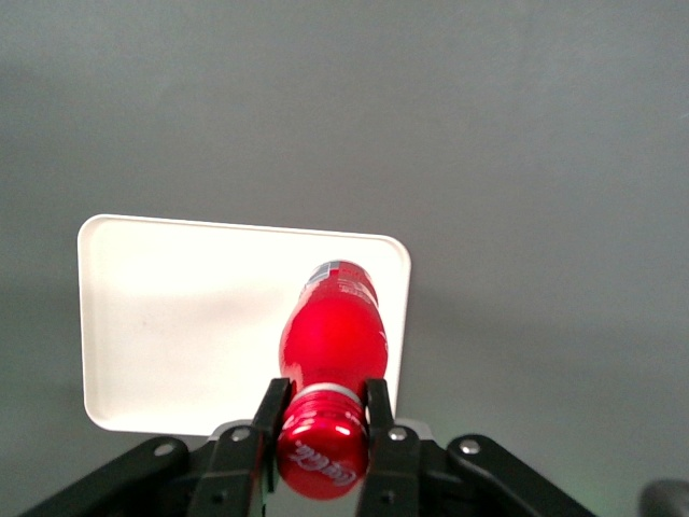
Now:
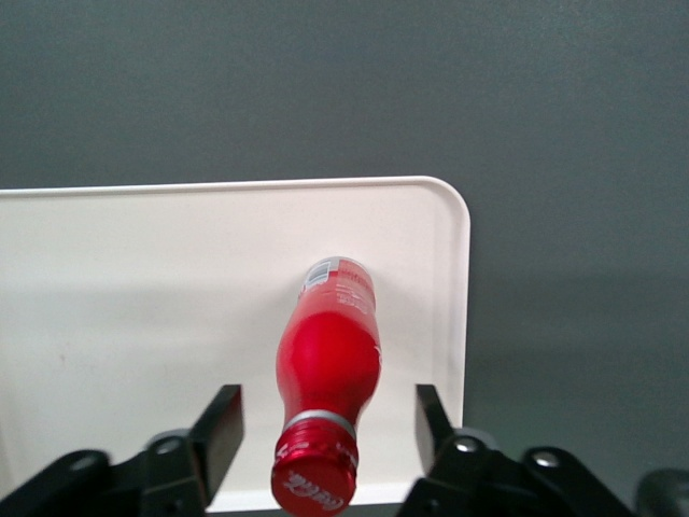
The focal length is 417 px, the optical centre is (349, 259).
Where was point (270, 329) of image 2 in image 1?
[280, 319]
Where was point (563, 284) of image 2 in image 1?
[465, 311]
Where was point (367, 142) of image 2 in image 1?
[353, 213]
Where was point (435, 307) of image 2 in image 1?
[384, 317]
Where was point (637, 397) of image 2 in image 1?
[508, 389]
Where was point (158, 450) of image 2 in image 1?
on the gripper
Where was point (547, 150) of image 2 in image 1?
[460, 229]
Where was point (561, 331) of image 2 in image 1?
[462, 340]
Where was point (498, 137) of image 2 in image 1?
[432, 219]
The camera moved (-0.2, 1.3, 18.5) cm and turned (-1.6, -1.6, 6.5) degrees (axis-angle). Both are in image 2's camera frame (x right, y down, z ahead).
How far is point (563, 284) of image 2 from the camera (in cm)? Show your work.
In image 1: (465, 311)
Lens distortion: small
Corrected for the turn = (465, 311) rotated by (1.6, 1.6, -6.5) degrees = (482, 285)
Shift in x = 482 - 563 = -81 px
Pixels from centre = 482 - 349 = 133 px
Depth = (focal length * move right - pixels from centre * move ahead) / shift = (417 * (-0.2) - 133 * 18.5) / (-81) = (-83.4 - 2460.5) / (-81) = -2543.9 / (-81) = 31.4 cm
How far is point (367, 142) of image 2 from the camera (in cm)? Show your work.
In image 1: (353, 213)
Lens distortion: small
Corrected for the turn = (353, 213) rotated by (1.6, 1.6, -6.5) degrees = (359, 200)
Shift in y = 200 - 142 = 58 px
Pixels from centre = 200 - 259 = -59 px
Depth = (focal length * move down - pixels from centre * move ahead) / shift = (417 * 1.3 - (-59) * 18.5) / 58 = (542.1 - (-1091.5)) / 58 = 1633.6 / 58 = 28.2 cm
